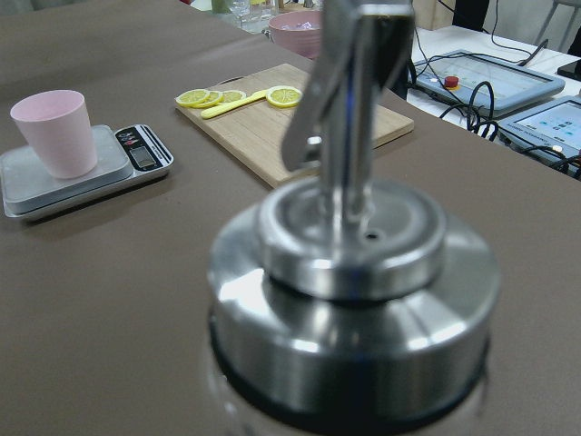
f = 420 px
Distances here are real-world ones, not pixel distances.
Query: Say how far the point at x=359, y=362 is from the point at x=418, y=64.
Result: Just about 998 mm.
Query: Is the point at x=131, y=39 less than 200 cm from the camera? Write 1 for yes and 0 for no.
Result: 1
